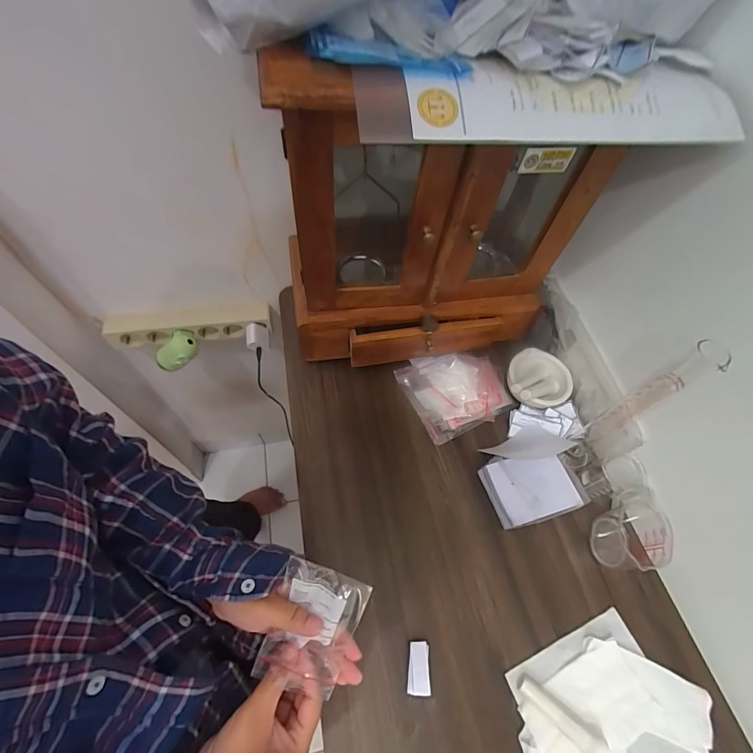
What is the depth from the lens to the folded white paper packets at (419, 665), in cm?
41.6
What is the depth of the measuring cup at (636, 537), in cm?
48.3
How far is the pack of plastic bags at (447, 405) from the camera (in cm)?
59.7
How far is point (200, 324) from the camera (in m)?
0.70
